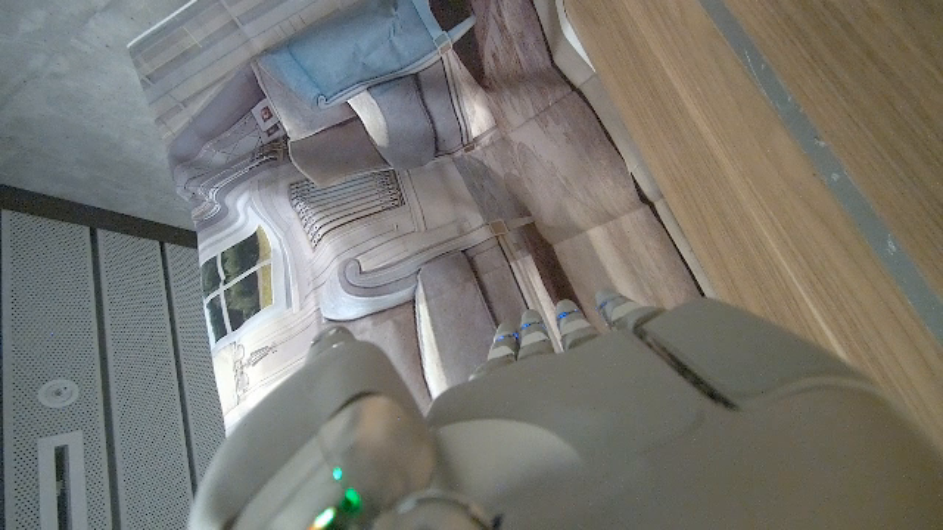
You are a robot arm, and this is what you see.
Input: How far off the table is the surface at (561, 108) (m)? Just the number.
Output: 0.072
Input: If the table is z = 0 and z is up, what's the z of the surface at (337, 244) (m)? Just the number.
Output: 0.482
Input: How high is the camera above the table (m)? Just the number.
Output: 0.196
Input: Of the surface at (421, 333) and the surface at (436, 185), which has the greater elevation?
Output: surface at (421, 333)
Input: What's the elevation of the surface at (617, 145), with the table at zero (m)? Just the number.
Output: 0.024
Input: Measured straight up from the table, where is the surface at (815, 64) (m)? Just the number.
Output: 0.000
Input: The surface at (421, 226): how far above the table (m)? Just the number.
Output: 0.349
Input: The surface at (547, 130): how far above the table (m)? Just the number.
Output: 0.109
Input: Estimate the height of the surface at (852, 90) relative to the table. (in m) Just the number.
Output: 0.000
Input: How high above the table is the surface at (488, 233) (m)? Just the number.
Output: 0.258
